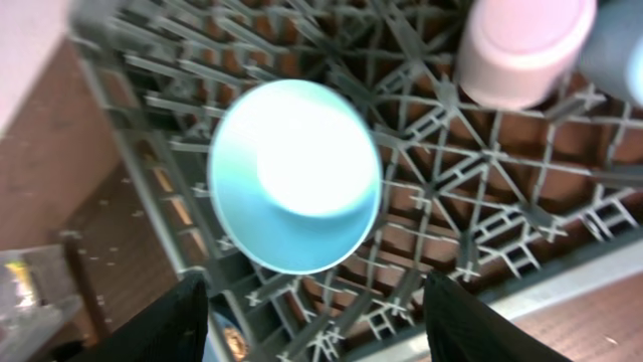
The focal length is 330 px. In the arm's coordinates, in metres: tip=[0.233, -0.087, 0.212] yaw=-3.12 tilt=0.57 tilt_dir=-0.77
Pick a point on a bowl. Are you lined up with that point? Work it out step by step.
Bowl: at (296, 175)
Where the gripper would land: (418, 213)
Gap right in the image ≈ -0.072 m
Gap up in the image ≈ 0.034 m
Image right, in the arm's axes = (cos(yaw), sin(yaw)) = (cos(-3.12), sin(-3.12)) = (-1.000, -0.022)
Image up, in the arm's axes = (-sin(yaw), cos(yaw)) = (0.022, -1.000)
Move = gap right × image right + gap up × image up = -0.072 × (-1.000, -0.022) + 0.034 × (0.022, -1.000) = (0.073, -0.032) m
Target = tip + move = (0.233, -0.087) + (0.073, -0.032) = (0.306, -0.119) m
Length of the move = √(0.073² + (-0.032)²) = 0.080 m
Lined up (within 0.02 m)? 0.080 ≥ 0.02, so no
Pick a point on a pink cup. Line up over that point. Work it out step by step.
Pink cup: at (522, 45)
Where the gripper would land: (418, 213)
Gap right in the image ≈ 0.064 m
Gap up in the image ≈ 0.104 m
Image right, in the arm's axes = (cos(yaw), sin(yaw)) = (cos(-3.12), sin(-3.12)) = (-1.000, -0.022)
Image up, in the arm's axes = (-sin(yaw), cos(yaw)) = (0.022, -1.000)
Move = gap right × image right + gap up × image up = 0.064 × (-1.000, -0.022) + 0.104 × (0.022, -1.000) = (-0.062, -0.105) m
Target = tip + move = (0.233, -0.087) + (-0.062, -0.105) = (0.171, -0.192) m
Length of the move = √((-0.062)² + (-0.105)²) = 0.122 m
Lined up before moving (within 0.02 m)? 0.122 ≥ 0.02, so no
